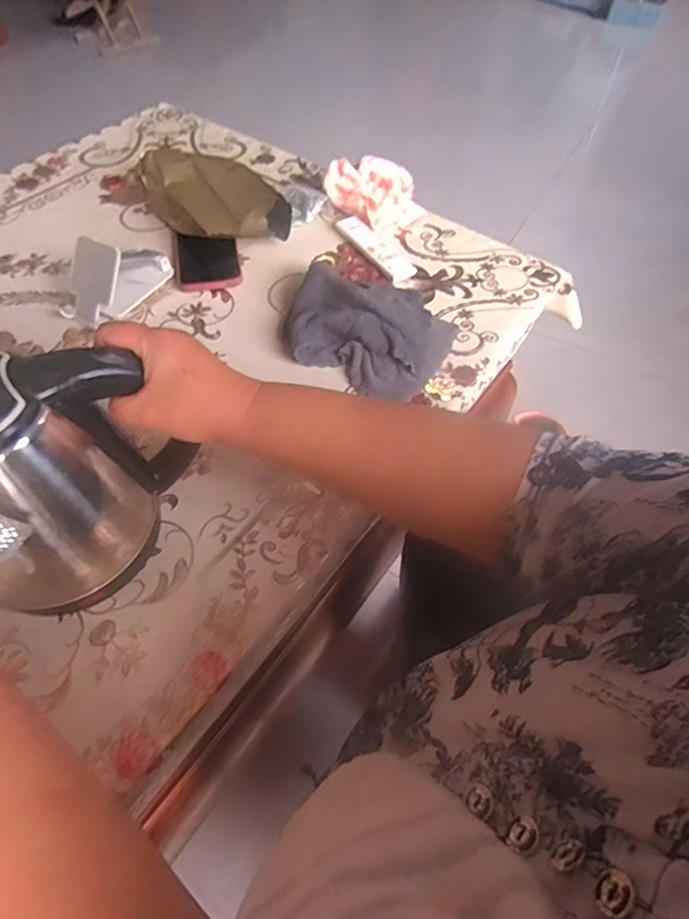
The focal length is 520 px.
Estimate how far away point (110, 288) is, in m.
0.59
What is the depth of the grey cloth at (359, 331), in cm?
60.8
